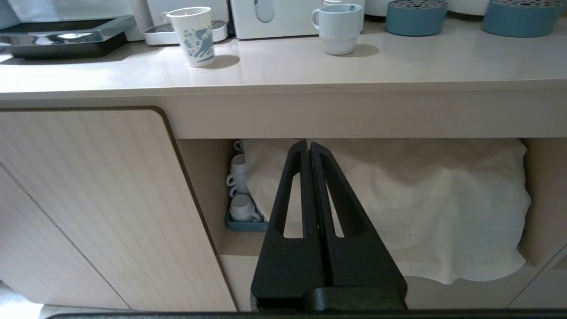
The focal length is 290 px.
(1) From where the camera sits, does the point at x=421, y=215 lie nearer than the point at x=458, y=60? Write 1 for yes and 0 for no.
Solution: 0
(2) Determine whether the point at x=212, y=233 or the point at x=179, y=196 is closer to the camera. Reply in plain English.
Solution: The point at x=179, y=196 is the nearer one.
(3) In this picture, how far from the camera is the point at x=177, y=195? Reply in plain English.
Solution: 62.9 centimeters or so.
